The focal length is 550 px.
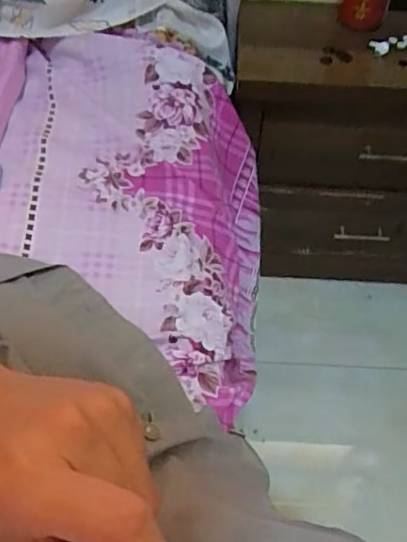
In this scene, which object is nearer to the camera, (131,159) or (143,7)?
(131,159)

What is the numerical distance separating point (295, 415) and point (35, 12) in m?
0.740

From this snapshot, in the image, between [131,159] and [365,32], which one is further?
[365,32]

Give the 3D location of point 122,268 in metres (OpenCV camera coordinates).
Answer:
(-0.079, -0.003, 0.535)

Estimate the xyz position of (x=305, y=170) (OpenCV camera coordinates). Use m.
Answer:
(0.156, -0.153, 0.825)

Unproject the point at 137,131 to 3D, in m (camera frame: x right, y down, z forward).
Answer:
(-0.075, -0.160, 0.618)

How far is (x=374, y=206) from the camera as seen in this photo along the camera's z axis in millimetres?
874

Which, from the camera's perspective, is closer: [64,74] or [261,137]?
[64,74]

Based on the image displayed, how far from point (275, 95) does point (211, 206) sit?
0.221 m

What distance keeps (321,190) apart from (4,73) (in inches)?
19.06

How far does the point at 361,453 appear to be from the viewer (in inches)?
36.36

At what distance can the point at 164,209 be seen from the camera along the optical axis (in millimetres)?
569

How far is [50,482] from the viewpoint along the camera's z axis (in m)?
0.191

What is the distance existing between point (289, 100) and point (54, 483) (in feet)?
2.065

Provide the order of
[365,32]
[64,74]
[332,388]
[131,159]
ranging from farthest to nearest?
[332,388] → [365,32] → [64,74] → [131,159]

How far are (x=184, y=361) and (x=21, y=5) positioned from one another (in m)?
0.468

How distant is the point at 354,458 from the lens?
0.920 metres

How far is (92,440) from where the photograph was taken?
0.705ft

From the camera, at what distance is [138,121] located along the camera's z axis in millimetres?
626

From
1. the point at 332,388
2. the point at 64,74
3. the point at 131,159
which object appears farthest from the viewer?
the point at 332,388

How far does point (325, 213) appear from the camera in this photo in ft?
2.953

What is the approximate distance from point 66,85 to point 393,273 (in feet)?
2.252

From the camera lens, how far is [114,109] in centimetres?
63.4
